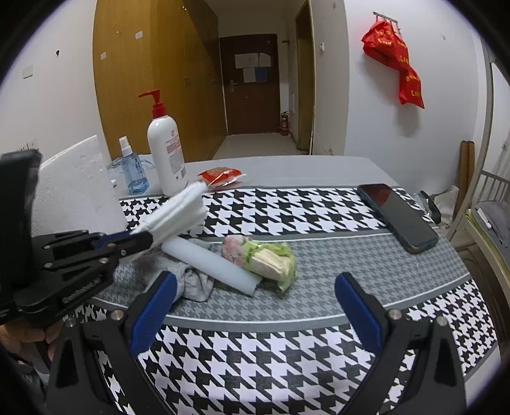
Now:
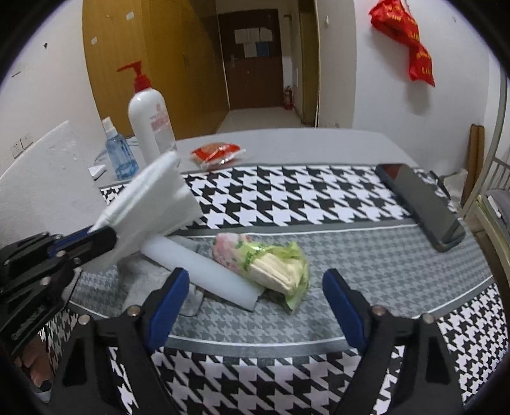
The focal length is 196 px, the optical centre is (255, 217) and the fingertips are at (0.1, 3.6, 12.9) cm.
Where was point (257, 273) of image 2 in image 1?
[257, 264]
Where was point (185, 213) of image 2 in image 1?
[199, 222]
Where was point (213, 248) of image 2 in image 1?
[222, 247]
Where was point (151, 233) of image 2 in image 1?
[171, 237]
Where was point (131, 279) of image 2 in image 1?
[151, 273]
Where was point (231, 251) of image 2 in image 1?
[237, 248]
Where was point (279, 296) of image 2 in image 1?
[273, 285]
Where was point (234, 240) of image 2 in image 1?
[240, 239]
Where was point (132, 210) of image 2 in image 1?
[168, 221]
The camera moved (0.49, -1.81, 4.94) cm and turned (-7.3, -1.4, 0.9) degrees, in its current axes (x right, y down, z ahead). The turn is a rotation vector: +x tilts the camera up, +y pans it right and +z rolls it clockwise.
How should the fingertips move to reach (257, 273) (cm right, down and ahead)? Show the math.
Same point in image 1: (257, 264)
Lens distortion: small
With the camera's turn undone = (257, 264) rotated by (7.3, 1.4, -0.9) degrees = (262, 238)
Shift in y = 238 - 273 = -35 px
Pixels from centre = 238 - 217 = 21 px
Depth = (focal length × move down - pixels from centre × move ahead) / shift = (196 × (-1.81) - 21 × 4.94) / (-35) = (-354.76 - 103.74) / (-35) = -458.5 / (-35) = 13.1 cm
Right of the camera ≈ 0.2 cm
Down from the camera ≈ 3.9 cm
Offset = (right, down, depth) - fingertips = (0.2, 3.9, 13.1) - (0.1, 3.6, 12.9) = (0.1, 0.3, 0.2) cm
Would the fingertips close on that exact spot? yes
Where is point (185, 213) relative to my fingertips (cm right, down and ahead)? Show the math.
Same point in image 1: (199, 222)
Lens distortion: too large to triangulate
Depth by eye ≈ 16.8 cm
Right of the camera ≈ -6.3 cm
Down from the camera ≈ -0.3 cm
Offset = (right, down, depth) - fingertips = (-6.3, -0.3, 16.8) - (0.1, 3.6, 12.9) = (-6.4, -3.9, 3.9) cm
Would the fingertips close on that exact spot? no
